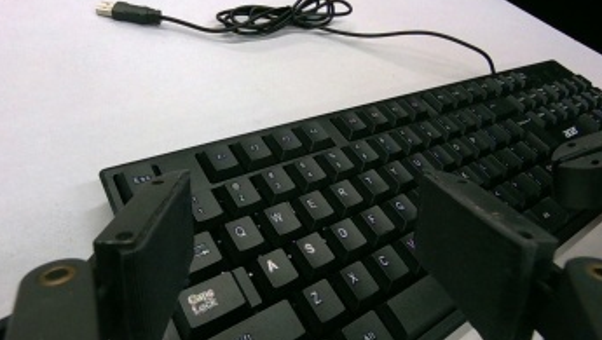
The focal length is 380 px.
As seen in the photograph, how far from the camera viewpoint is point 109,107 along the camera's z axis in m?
0.207

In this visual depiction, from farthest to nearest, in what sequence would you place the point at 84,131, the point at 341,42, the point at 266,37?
the point at 341,42, the point at 266,37, the point at 84,131

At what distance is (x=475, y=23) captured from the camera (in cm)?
47.6

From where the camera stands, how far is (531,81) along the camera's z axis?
338 mm

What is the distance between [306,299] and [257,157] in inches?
2.78

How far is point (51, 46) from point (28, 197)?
4.85 inches

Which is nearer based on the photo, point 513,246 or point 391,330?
point 513,246

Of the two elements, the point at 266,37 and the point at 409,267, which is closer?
the point at 409,267

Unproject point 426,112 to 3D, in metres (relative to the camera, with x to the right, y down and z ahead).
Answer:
(0.082, -0.038, 0.253)

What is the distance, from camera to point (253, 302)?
0.453ft

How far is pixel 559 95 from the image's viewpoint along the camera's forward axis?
0.334m

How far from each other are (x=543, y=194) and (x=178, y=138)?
21.7 centimetres

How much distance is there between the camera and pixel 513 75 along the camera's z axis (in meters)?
0.332

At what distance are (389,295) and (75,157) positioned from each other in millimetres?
160

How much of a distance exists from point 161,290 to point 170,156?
10.7cm

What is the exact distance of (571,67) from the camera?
0.458 meters

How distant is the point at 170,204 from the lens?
0.081 metres

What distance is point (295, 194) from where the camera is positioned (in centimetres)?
17.8

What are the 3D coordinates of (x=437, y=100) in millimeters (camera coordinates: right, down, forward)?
(93, -48, 266)

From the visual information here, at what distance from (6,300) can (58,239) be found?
0.028 metres

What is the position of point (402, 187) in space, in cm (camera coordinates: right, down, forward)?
(5.2, 0.9, 20.1)

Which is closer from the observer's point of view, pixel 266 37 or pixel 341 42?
pixel 266 37

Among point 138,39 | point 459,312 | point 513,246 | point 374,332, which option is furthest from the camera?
point 138,39
